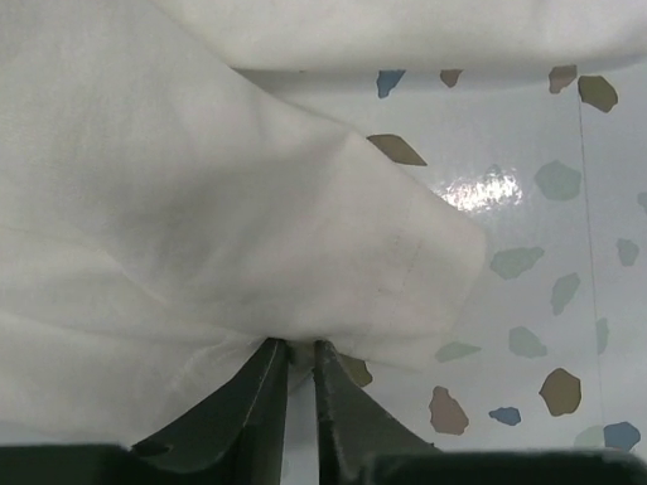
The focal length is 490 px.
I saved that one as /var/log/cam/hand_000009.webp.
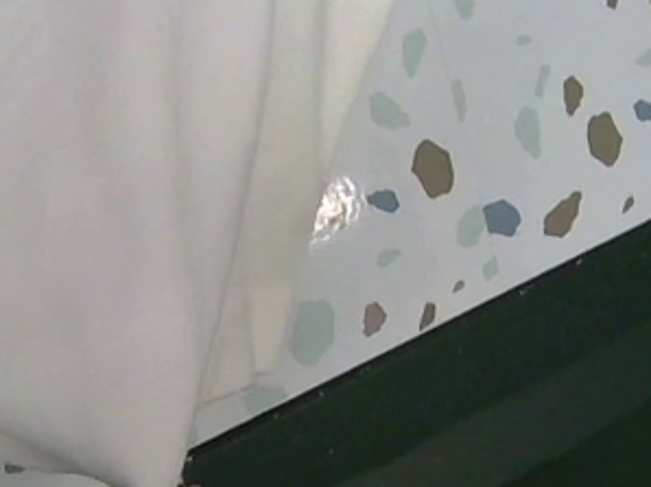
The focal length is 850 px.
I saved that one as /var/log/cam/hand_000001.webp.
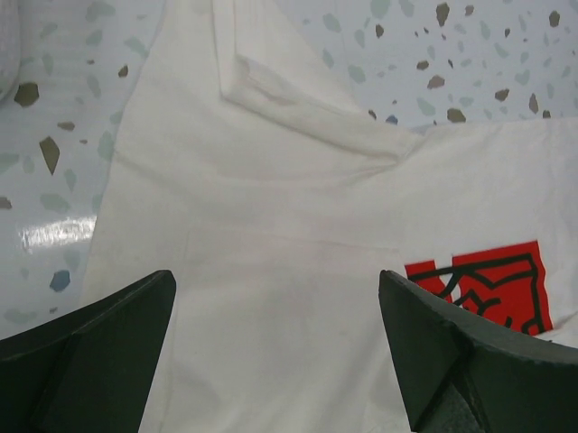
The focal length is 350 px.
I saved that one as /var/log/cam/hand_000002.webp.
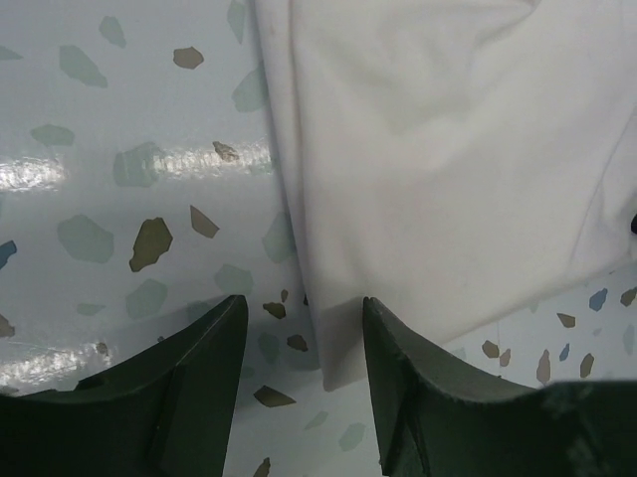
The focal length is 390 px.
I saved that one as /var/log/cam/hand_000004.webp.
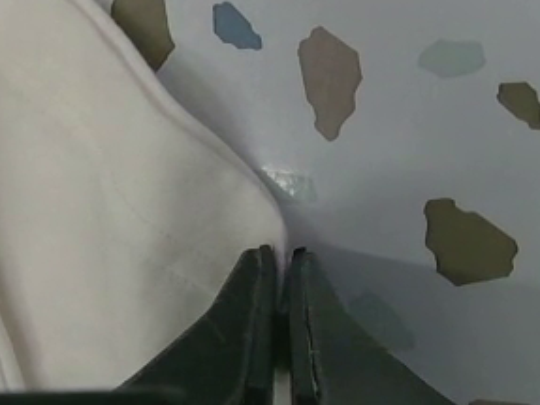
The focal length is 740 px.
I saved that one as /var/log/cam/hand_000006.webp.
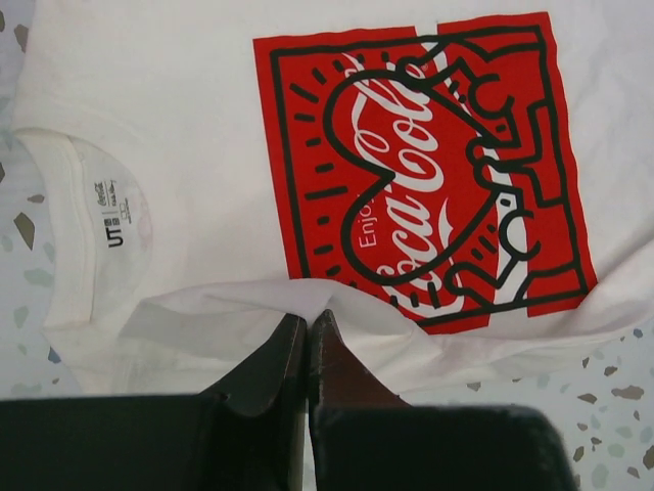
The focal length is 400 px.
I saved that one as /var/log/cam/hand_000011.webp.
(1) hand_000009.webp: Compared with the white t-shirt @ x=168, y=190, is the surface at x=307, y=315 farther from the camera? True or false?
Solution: True
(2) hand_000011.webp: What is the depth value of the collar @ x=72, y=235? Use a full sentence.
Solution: The collar @ x=72, y=235 has a depth from the camera of 0.283 meters.
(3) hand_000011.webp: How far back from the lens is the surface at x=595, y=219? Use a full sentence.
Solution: From the look of it, the surface at x=595, y=219 is 0.342 meters from the camera.
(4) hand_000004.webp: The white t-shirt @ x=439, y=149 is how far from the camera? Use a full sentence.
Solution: The distance from the camera to the white t-shirt @ x=439, y=149 is 0.172 meters.
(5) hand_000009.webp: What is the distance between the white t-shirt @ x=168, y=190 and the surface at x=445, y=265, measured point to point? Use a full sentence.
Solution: Between the white t-shirt @ x=168, y=190 and the surface at x=445, y=265, the distance is 0.081 meters.
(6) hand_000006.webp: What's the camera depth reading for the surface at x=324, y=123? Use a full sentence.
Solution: Measured from the camera, the surface at x=324, y=123 is 0.143 meters away.
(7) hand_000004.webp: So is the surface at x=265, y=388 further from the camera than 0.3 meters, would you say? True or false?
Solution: False
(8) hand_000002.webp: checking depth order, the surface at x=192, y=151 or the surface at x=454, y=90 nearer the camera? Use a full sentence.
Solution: The surface at x=192, y=151 and the surface at x=454, y=90 differ in depth, and the closer of them is the surface at x=192, y=151.
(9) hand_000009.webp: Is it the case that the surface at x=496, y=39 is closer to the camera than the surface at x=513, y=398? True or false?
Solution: True
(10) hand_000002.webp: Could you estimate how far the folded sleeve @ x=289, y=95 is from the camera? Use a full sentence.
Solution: The folded sleeve @ x=289, y=95 appears at a camera distance of 0.296 meters.
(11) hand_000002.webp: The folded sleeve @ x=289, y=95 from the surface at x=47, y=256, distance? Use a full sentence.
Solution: From the folded sleeve @ x=289, y=95 to the surface at x=47, y=256 it is 0.220 meters.
